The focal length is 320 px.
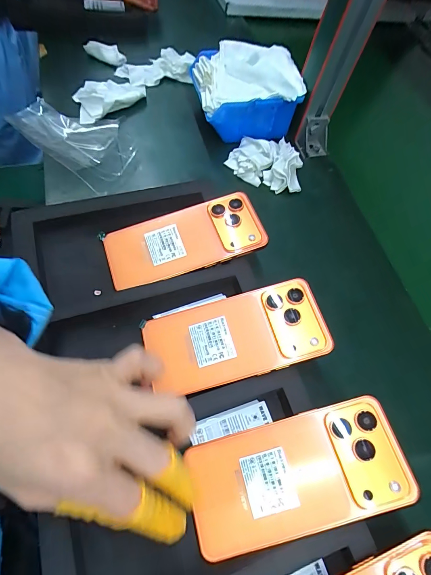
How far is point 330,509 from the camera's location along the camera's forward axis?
233mm

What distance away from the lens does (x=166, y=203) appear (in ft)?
1.18

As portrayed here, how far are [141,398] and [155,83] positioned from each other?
1.609 ft

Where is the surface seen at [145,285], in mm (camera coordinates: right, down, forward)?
(-69, -2, 315)

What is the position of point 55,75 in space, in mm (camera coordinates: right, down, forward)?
(-255, -337, 510)

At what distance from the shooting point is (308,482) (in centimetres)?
24.3

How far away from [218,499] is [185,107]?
1.644 ft

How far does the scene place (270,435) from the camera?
10.16 inches

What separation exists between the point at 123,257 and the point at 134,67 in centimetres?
34.9

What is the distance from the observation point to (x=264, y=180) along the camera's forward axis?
0.43m

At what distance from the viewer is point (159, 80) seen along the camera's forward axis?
49.6 centimetres

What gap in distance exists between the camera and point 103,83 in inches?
18.36

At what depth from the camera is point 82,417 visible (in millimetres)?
167

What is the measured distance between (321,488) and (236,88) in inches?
17.15

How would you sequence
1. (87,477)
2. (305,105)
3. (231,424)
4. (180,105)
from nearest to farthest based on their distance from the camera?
(87,477), (231,424), (305,105), (180,105)

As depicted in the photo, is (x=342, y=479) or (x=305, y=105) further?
(x=305, y=105)

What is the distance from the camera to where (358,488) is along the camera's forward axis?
0.776 ft

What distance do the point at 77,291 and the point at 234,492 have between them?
8.67 inches

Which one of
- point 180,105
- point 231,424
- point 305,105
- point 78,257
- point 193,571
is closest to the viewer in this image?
point 193,571

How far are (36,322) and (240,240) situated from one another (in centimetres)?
20.1

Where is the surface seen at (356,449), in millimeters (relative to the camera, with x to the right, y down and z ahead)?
(108, 124, 246)

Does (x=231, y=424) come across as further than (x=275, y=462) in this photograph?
Yes

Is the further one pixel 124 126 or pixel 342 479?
pixel 124 126
